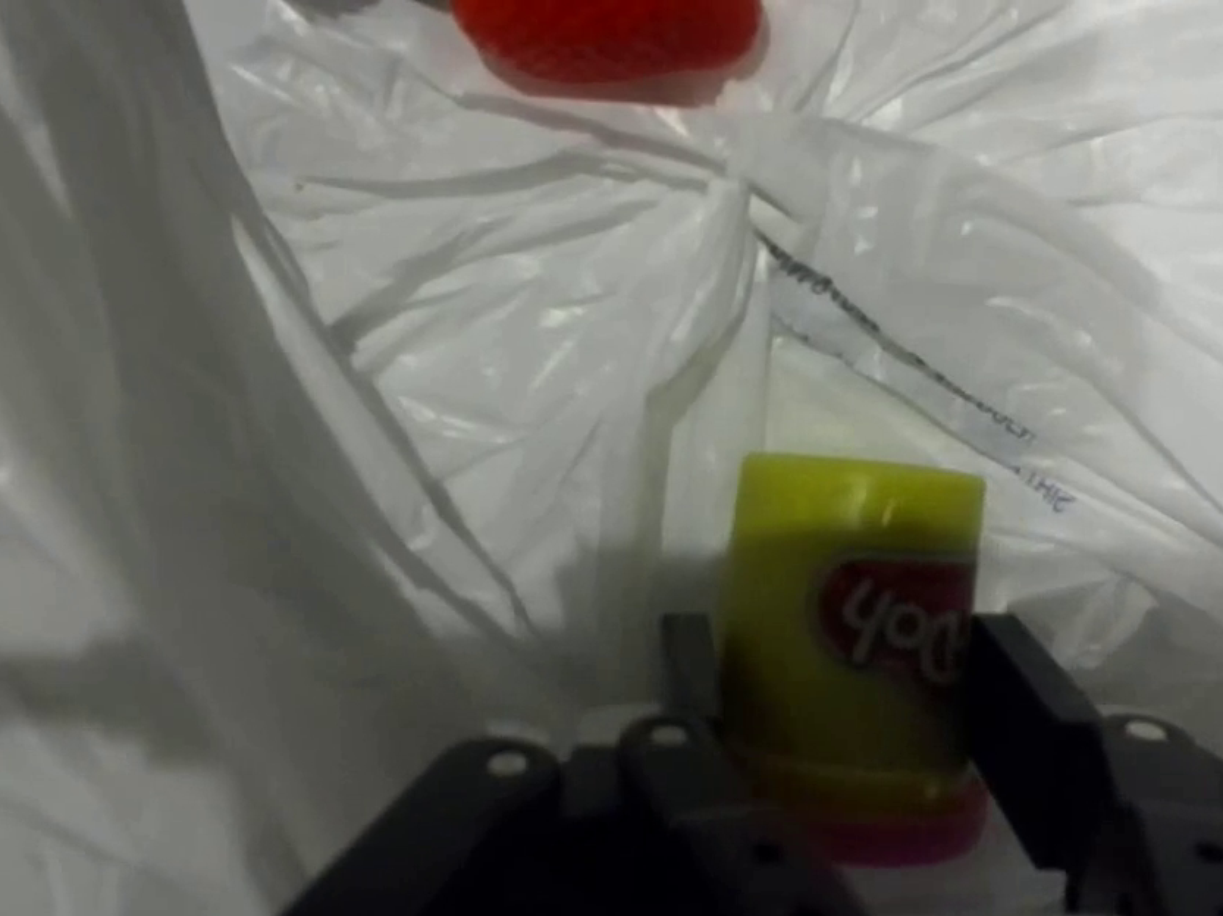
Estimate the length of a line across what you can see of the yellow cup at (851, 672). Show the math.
Real span ≈ 6.0 cm
Edge pixels: (848, 460), (854, 866)
Span in the image = √((854 − 848)² + (866 − 460)²) = 406 px
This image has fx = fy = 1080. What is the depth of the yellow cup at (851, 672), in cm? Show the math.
Distance from the camera = focal length × real span ÷ span in the image = 1080 × 6.0 ÷ 406 = 16.0 cm
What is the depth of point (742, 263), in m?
0.177
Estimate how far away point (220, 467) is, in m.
0.177
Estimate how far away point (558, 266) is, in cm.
17.8
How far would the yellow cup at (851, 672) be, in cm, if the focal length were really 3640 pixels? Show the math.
Distance from the camera = focal length × real span ÷ span in the image = 3640 × 6.0 ÷ 406 = 53.8 cm
